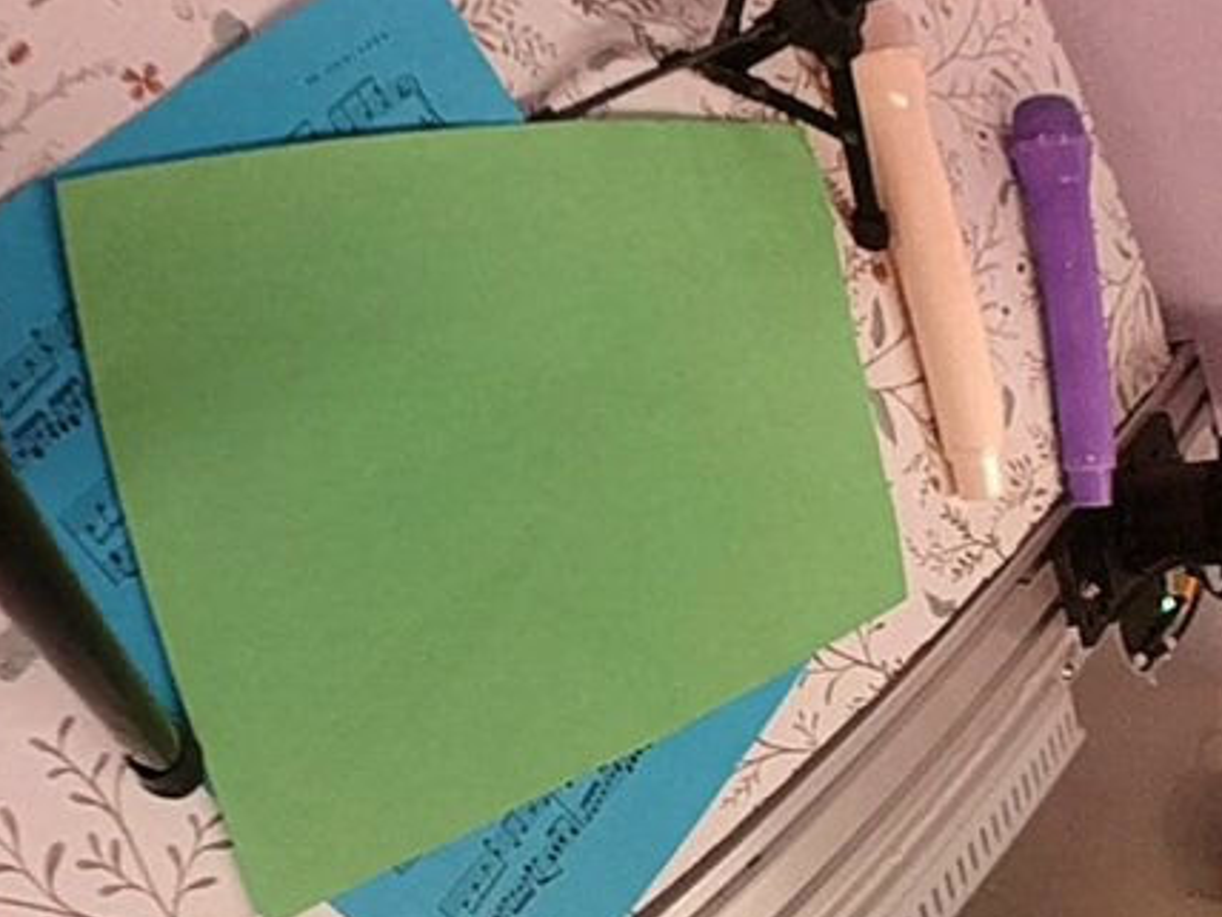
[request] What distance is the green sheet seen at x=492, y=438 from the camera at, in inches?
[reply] Close to 11.8in.
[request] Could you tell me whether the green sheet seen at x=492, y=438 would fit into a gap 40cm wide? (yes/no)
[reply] Yes
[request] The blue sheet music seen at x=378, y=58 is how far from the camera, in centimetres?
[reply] It's about 27.5cm away.
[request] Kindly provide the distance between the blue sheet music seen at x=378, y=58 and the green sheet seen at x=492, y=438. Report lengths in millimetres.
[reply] About 124mm, straight-line.
